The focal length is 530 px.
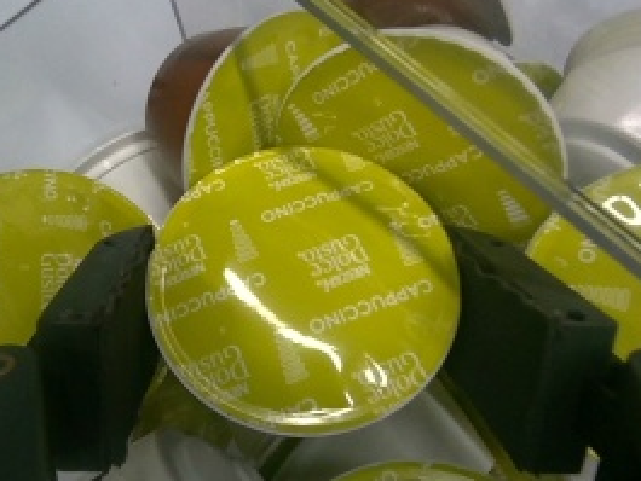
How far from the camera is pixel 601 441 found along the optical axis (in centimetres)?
7.1

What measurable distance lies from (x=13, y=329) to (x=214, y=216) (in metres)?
0.038

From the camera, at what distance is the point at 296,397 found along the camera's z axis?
6.9 centimetres

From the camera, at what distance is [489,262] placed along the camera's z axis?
81mm

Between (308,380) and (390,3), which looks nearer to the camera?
(308,380)

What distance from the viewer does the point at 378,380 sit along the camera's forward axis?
0.072 meters

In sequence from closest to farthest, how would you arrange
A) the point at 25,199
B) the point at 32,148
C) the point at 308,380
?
the point at 308,380 → the point at 25,199 → the point at 32,148

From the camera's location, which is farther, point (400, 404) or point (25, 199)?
point (25, 199)

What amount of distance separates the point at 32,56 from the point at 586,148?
7.88 inches

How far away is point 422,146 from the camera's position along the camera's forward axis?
0.097 meters

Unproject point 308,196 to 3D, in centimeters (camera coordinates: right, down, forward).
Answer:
(-0.2, -0.7, 8.3)

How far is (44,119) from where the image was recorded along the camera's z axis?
0.631 feet

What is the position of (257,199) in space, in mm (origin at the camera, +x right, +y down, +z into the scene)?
(-10, -6, 82)

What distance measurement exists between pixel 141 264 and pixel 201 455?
36mm

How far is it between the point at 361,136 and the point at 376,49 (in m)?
0.020

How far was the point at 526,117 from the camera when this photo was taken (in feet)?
0.287

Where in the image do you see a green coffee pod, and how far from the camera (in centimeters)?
(303, 286), 7.6 centimeters

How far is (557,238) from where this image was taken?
91 mm
